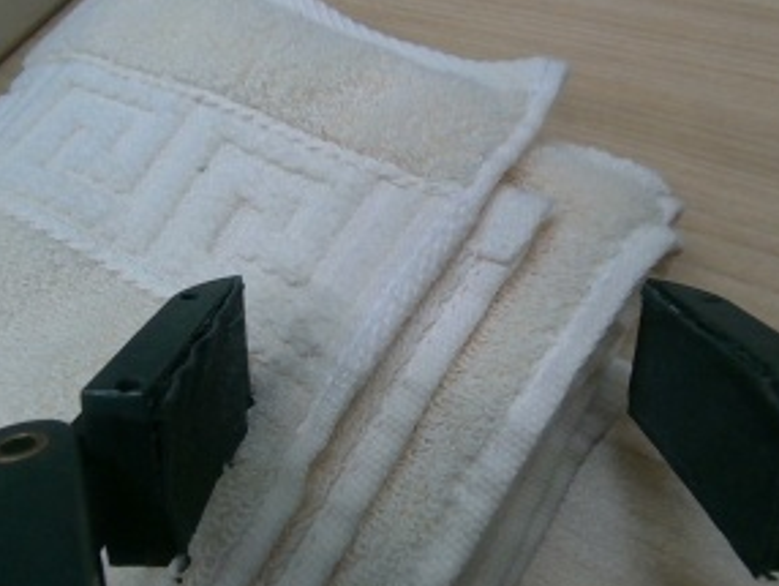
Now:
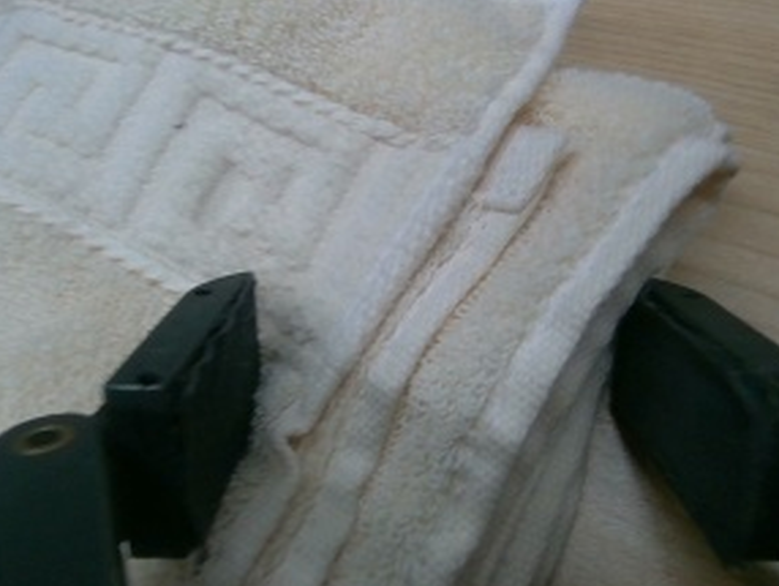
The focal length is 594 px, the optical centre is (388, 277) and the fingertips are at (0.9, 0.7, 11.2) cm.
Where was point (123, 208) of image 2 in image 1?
[146, 238]
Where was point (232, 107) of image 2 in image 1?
[250, 151]
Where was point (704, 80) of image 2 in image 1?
[662, 148]
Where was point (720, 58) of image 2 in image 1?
[676, 129]
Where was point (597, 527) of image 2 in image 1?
[568, 554]
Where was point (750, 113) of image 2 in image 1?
[700, 180]
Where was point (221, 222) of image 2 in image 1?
[232, 250]
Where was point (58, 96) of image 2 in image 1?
[98, 138]
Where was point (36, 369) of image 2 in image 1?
[49, 383]
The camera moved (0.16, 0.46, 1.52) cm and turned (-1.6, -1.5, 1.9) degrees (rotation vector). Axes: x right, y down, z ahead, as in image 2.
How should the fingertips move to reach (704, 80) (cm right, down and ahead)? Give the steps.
Match in image 1: (662, 148)
Lens distortion: small
Corrected for the turn = (662, 148) rotated by (1.6, 1.5, -1.9) degrees = (678, 119)
Parallax in y = 119 − 80 = 39 px
Pixels from centre = 119 − 277 = -158 px
Depth = (focal length × move down − pixels from centre × move ahead) ÷ parallax = (594 × 0.46 − (-158) × 1.52) ÷ 39 = (273.24 − (-240.16)) ÷ 39 = 513.4 ÷ 39 = 13.2 cm
Right of the camera = (x − centre x) × depth ÷ focal length = (704 − 388) × 13.2 ÷ 594 = 7.0 cm
Down from the camera = (y − centre y) × depth ÷ focal length = (80 − 277) × 13.2 ÷ 594 = -4.4 cm
From the fingertips = (right, down, depth) − fingertips = (7.0, -4.4, 13.2) − (0.9, 0.7, 11.2) = (6.1, -5.1, 2.0) cm
Between the fingers? no
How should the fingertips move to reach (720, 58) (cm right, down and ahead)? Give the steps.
Match in image 1: (676, 129)
Lens distortion: small
Corrected for the turn = (676, 129) rotated by (1.6, 1.5, -1.9) degrees = (692, 99)
Parallax in y = 99 − 58 = 41 px
Pixels from centre = 99 − 277 = -178 px
Depth = (focal length × move down − pixels from centre × move ahead) ÷ parallax = (594 × 0.46 − (-178) × 1.52) ÷ 41 = (273.24 − (-270.56)) ÷ 41 = 543.8 ÷ 41 = 13.3 cm
Right of the camera = (x − centre x) × depth ÷ focal length = (720 − 388) × 13.3 ÷ 594 = 7.4 cm
Down from the camera = (y − centre y) × depth ÷ focal length = (58 − 277) × 13.3 ÷ 594 = -4.9 cm
From the fingertips = (right, down, depth) − fingertips = (7.4, -4.9, 13.3) − (0.9, 0.7, 11.2) = (6.5, -5.6, 2.1) cm
Between the fingers? no
